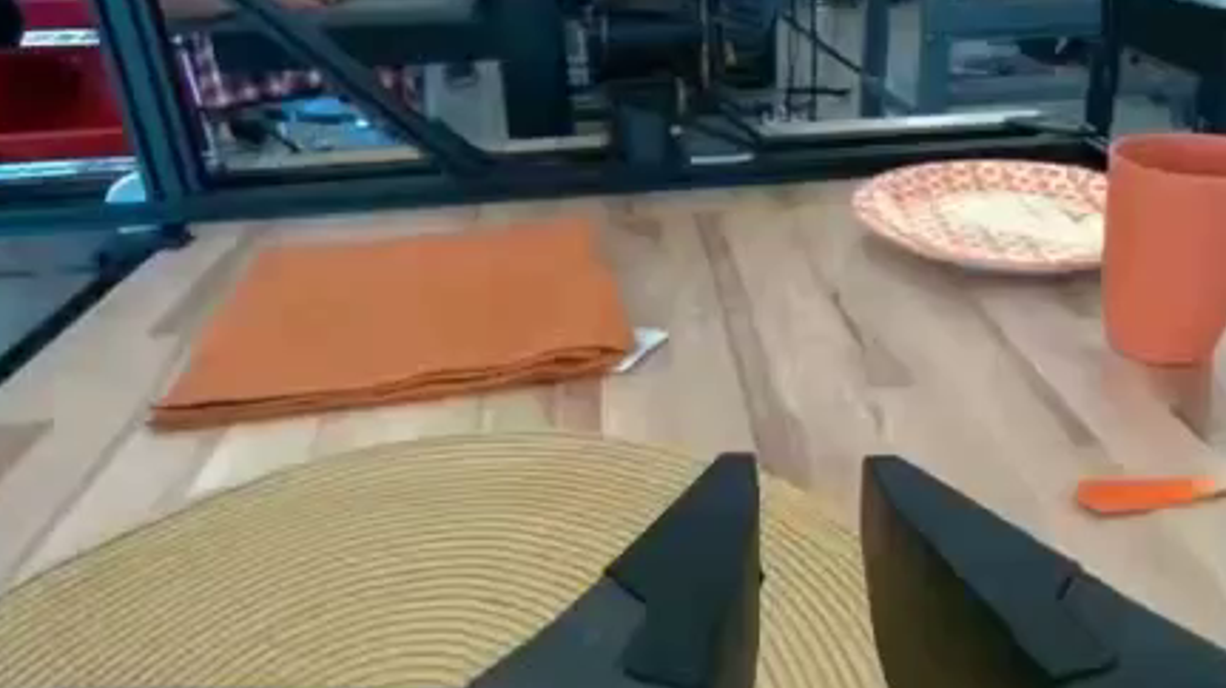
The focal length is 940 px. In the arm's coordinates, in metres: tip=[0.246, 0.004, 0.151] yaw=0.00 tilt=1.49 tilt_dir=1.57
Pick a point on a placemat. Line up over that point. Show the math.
Placemat: pixel (368, 570)
Where the gripper would land: below the image
Offset right in the image ≈ -0.151 m
Offset up in the image ≈ 0.187 m
Image right, in the arm's axes = (cos(yaw), sin(yaw)) = (cos(0.00), sin(0.00)) = (1.000, 0.000)
Image up, in the arm's axes = (-sin(yaw), cos(yaw)) = (0.000, 1.000)
Move = offset right × image right + offset up × image up = -0.151 × (1.000, 0.000) + 0.187 × (0.000, 1.000) = (-0.151, 0.187) m
Target = tip + move = (0.246, 0.004) + (-0.151, 0.187) = (0.095, 0.191) m
Length of the move = √((-0.151)² + 0.187²) = 0.240 m
Lined up to begin with (within 0.02 m)? 0.240 ≥ 0.02, so no
